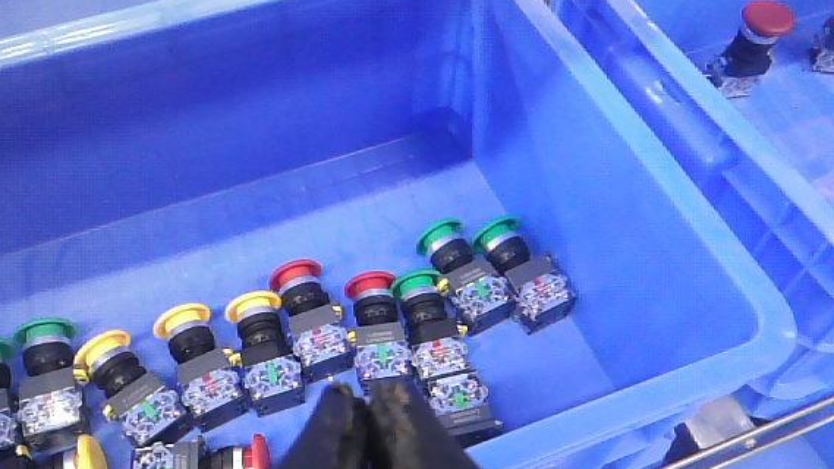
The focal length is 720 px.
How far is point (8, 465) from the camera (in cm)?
41.4
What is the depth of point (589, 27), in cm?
46.1
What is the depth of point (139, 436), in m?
0.427
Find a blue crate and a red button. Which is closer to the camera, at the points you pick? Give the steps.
Blue crate: pixel (109, 169), depth ≈ 49.7 cm
Red button: pixel (770, 18), depth ≈ 55.0 cm
Depths: 49.7 < 55.0
Answer: blue crate
